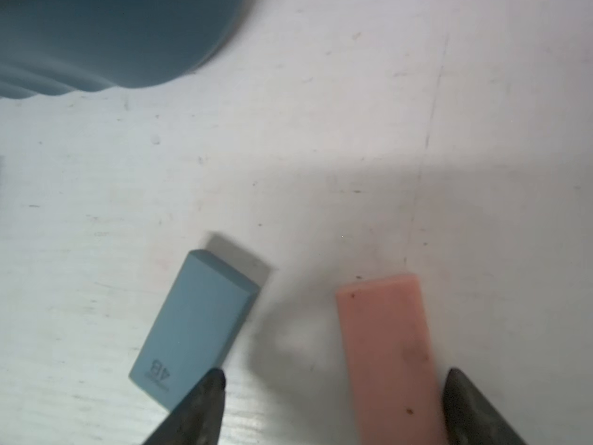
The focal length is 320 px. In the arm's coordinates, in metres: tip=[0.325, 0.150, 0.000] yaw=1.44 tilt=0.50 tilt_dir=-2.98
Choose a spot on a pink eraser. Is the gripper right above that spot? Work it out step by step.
Pink eraser: at (379, 306)
Spot straight below the gripper: (329, 389)
Offset right in the picture ≈ 0.014 m
Offset up in the picture ≈ 0.025 m
Picture right, in the arm's axes = (cos(yaw), sin(yaw)) = (cos(1.44), sin(1.44)) = (0.130, 0.991)
Picture up, in the arm's axes = (-sin(yaw), cos(yaw)) = (-0.991, 0.130)
Move = offset right × picture right + offset up × picture up = 0.014 × (0.130, 0.991) + 0.025 × (-0.991, 0.130) = (-0.023, 0.017) m
Target = tip + move = (0.325, 0.150) + (-0.023, 0.017) = (0.302, 0.167) m
Distance to move = √((-0.023)² + 0.017²) = 0.029 m
Lined up (within 0.02 m)? 0.029 ≥ 0.02, so no
